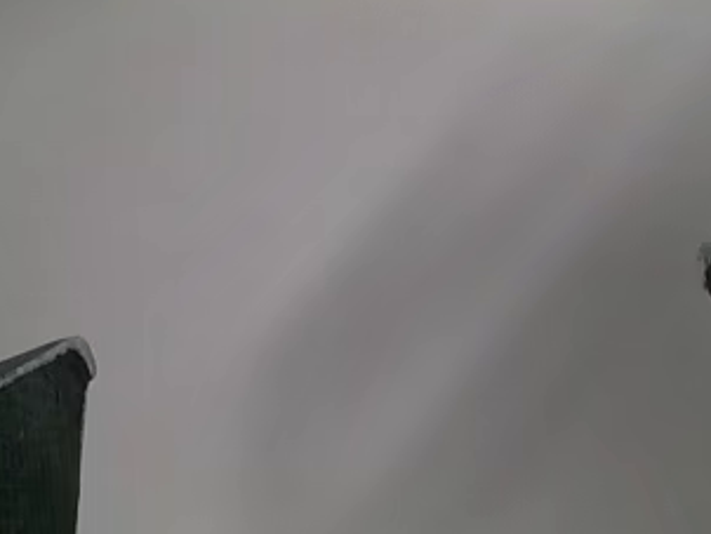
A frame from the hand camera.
Input: Camera-to-surface at (x=328, y=257) range in inches? Digits only.
Output: 7.8
Input: What is the distance between the camera and the surface at (x=415, y=358) in inches? Digits only.
Output: 7.1
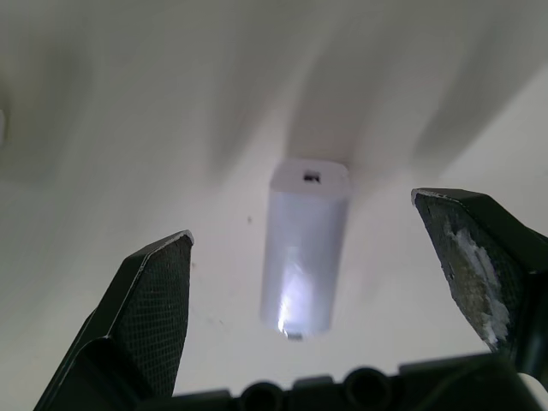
Input: Camera-to-surface at (x=378, y=160) range in inches? Digits only.
Output: 4.5
Input: What is the distance between the camera and the surface at (x=259, y=164) in inches? Digits only.
Output: 4.8
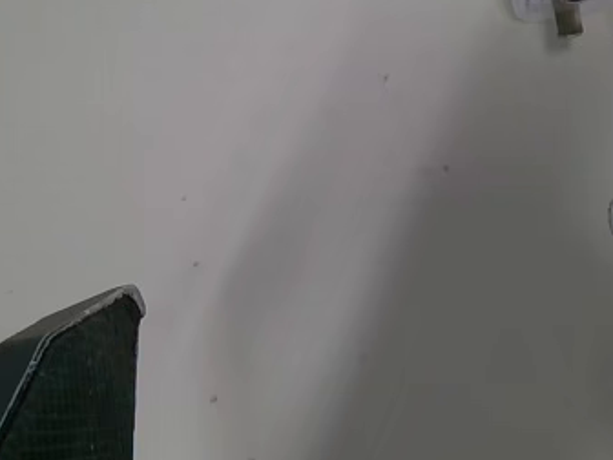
Input: Camera-to-surface at (x=363, y=0) range in inches? Digits only.
Output: 7.3
Input: What is the distance between the camera and the surface at (x=398, y=145) in inches? Digits only.
Output: 6.7
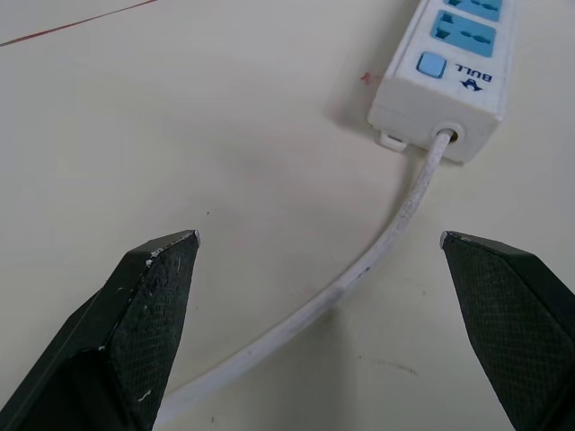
Input: Camera-to-surface at (x=370, y=236) range in inches? Digits only.
Output: 5.8
Input: What is the distance between the camera and the surface at (x=508, y=387) in inches? Digits only.
Output: 2.8
